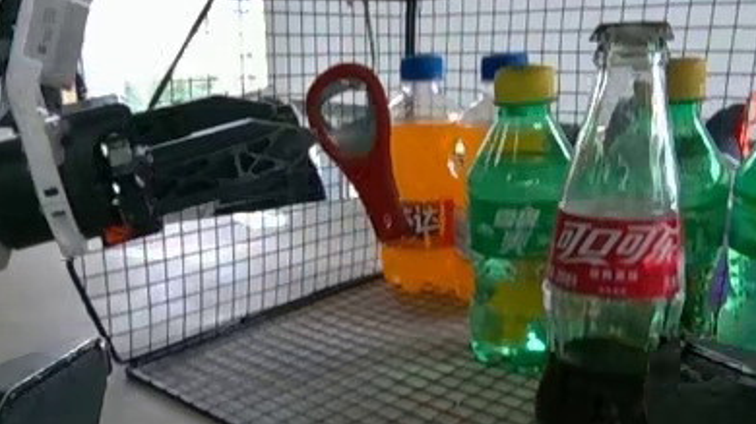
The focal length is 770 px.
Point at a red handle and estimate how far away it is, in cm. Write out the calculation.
Location: (371, 173)
Edges: (339, 67), (369, 217)
Span in the image = sqrt((369 - 339)^2 + (217 - 67)^2) = 153 px
Actual span ≈ 7.5 cm
Depth = focal length * actual span / span in the image = 770 * 7.5 / 153 = 37.7 cm
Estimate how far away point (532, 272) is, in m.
0.379
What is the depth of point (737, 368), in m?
0.081
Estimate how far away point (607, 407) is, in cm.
30.4
